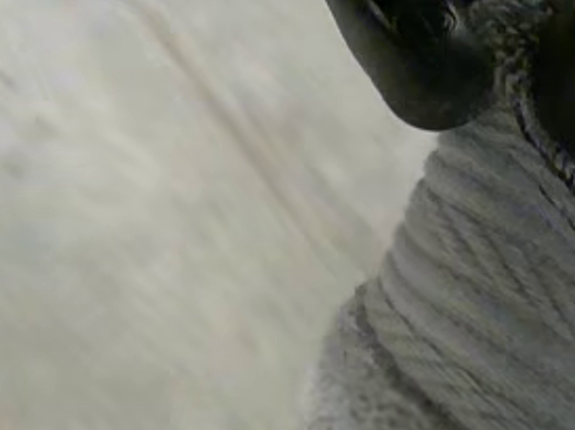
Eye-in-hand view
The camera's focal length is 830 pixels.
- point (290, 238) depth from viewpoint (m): 0.687
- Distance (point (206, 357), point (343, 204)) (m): 0.166
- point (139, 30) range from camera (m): 0.777
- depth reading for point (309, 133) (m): 0.728
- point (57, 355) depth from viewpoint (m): 0.653
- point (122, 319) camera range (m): 0.663
